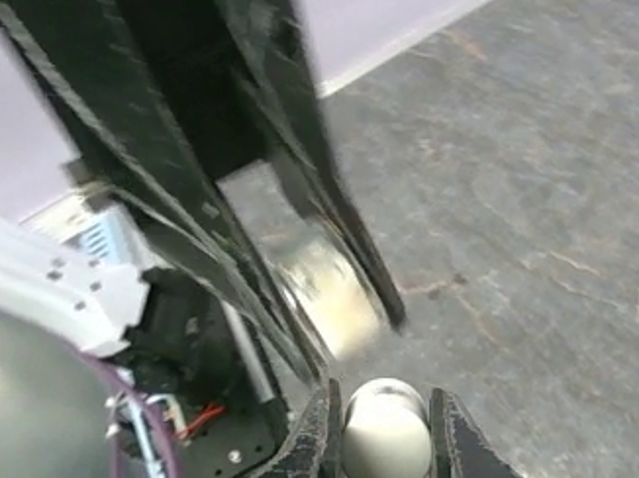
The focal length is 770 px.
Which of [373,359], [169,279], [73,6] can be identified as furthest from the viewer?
[373,359]

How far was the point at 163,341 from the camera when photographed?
22.95 inches

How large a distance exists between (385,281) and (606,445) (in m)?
0.419

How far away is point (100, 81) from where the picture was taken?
18.8cm

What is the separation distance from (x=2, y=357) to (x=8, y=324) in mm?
38

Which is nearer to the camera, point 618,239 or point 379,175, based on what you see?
point 618,239

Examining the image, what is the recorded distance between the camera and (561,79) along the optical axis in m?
0.745

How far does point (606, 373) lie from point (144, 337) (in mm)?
355

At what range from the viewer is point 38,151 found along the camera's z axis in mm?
857

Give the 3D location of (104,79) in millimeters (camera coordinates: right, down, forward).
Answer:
(-49, -37, 188)

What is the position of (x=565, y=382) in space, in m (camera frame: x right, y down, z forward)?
(0.196, 0.115, 0.588)

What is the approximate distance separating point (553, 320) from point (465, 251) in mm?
106

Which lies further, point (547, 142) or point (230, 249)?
point (547, 142)

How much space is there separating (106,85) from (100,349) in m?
0.418

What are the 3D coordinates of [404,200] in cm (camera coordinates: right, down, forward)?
(8.3, -3.6, 73.9)

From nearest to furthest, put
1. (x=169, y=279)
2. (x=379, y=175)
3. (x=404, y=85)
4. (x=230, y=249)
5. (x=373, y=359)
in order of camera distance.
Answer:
(x=230, y=249) → (x=169, y=279) → (x=373, y=359) → (x=379, y=175) → (x=404, y=85)

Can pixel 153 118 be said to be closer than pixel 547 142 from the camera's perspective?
Yes

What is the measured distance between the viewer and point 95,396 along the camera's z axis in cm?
75.2

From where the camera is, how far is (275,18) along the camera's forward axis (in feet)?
0.647

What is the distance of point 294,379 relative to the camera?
686mm

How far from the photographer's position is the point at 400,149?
773 millimetres

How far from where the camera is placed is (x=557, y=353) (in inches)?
23.75

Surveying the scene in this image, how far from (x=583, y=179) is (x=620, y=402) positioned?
214mm
